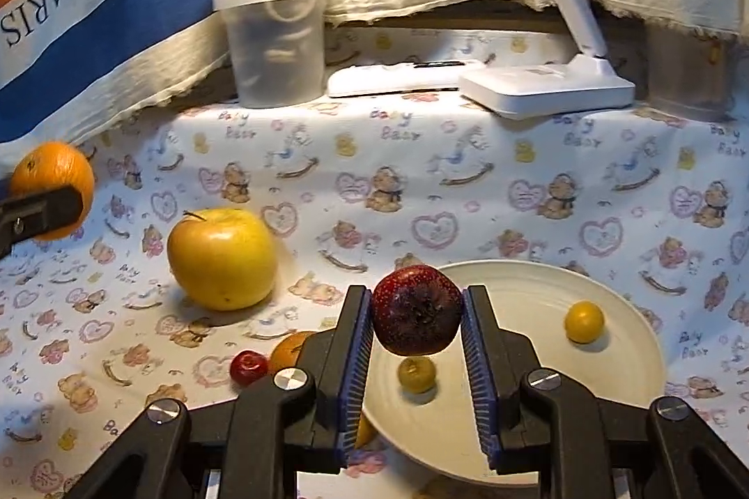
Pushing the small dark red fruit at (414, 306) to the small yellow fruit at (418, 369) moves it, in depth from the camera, farther
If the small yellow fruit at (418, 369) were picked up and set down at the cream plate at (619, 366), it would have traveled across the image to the right.
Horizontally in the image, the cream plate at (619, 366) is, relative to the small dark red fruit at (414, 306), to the right.
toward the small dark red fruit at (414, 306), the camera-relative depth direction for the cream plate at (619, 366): closer
